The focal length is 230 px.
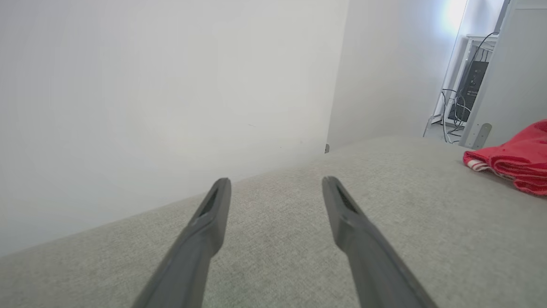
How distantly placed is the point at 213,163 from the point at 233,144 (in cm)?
5.5

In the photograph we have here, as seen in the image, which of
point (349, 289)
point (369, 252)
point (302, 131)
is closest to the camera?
point (369, 252)

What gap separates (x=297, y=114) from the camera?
21.90 inches

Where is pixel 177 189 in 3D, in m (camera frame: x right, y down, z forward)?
(-0.170, 0.063, 0.409)

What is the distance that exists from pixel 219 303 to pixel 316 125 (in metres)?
0.53

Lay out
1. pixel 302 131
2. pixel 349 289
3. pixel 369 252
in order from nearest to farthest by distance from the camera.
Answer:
pixel 369 252, pixel 349 289, pixel 302 131

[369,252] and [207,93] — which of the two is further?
[207,93]

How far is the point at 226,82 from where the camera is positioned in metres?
0.41

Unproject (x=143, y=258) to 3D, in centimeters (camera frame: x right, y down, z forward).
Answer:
(-9.7, 7.8, 17.1)

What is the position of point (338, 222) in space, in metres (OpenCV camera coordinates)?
(0.022, 0.023, 0.076)

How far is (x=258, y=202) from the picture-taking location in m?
0.24

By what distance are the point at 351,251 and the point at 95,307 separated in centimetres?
16.1

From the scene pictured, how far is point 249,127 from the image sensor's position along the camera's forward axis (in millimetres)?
477

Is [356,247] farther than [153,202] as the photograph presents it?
No

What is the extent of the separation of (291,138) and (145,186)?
1.091ft

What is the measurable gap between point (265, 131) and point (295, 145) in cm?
11.0

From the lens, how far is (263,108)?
1.591ft

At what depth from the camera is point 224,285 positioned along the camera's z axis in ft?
0.50

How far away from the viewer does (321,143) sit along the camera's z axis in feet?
2.15

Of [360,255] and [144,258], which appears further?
[144,258]

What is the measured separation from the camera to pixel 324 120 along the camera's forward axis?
62.8 cm

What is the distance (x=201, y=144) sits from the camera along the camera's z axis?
417 millimetres

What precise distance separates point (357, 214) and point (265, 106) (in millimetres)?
431
